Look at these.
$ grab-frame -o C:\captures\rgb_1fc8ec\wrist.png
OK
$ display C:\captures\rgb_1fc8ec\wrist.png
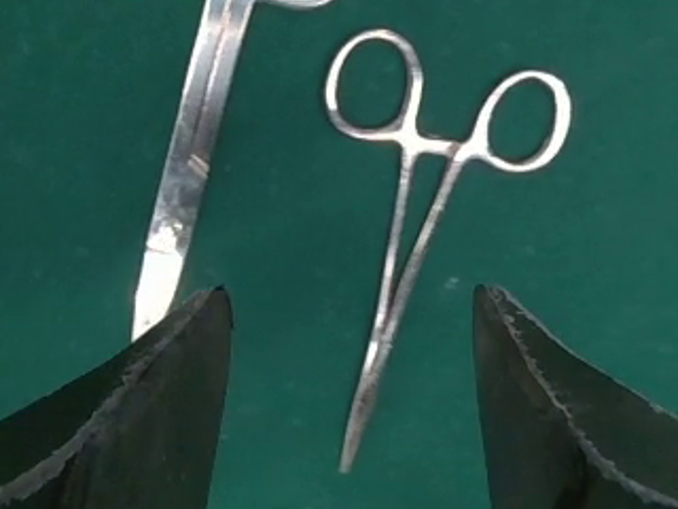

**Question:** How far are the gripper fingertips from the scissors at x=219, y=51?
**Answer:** 78 mm away.

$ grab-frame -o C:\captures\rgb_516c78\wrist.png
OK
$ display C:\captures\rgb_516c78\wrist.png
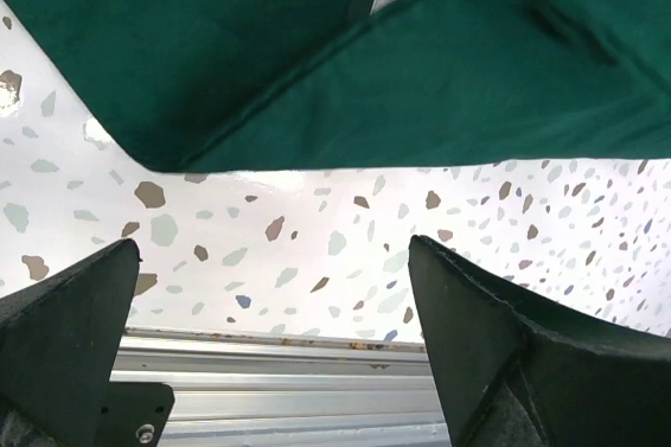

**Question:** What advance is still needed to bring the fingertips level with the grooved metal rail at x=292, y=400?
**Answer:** About 37 mm.

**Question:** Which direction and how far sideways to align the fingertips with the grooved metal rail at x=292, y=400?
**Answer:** Should be 2 mm right.

